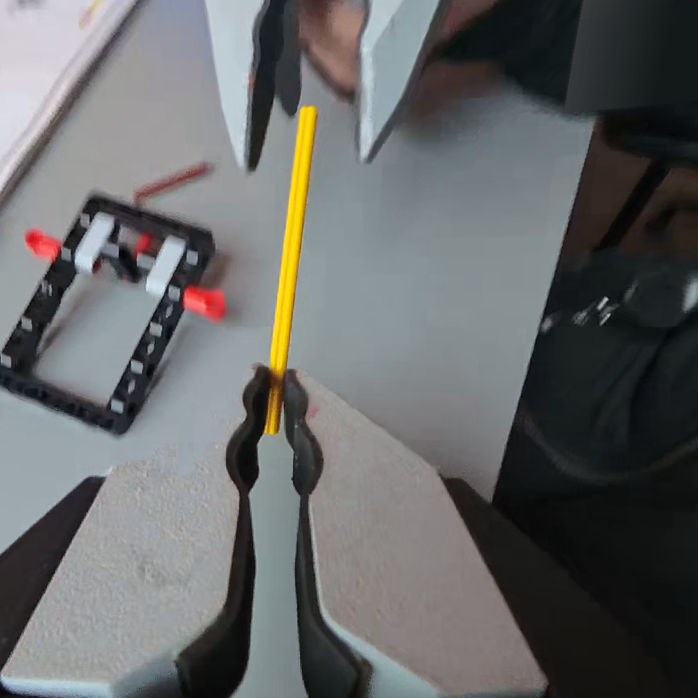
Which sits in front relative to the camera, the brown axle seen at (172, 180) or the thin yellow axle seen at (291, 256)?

the thin yellow axle

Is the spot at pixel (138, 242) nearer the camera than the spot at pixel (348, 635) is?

no

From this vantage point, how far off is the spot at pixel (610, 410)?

262 millimeters

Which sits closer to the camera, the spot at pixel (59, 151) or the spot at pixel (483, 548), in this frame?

the spot at pixel (483, 548)

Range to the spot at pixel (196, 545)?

77 millimeters

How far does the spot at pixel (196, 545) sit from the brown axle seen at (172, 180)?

230 millimeters

